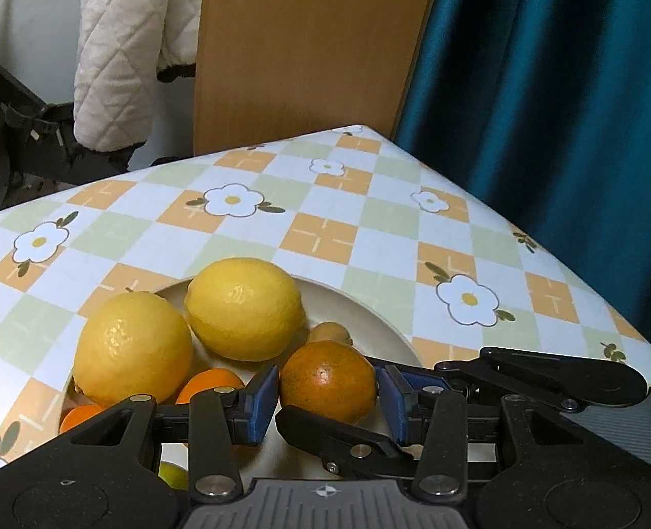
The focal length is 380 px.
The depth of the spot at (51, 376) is 7.0 inches.
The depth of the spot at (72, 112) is 27.0 inches.
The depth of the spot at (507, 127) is 17.3 inches.
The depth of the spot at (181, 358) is 6.4 inches.
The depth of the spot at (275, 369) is 5.5 inches.
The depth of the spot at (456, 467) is 2.4 inches.
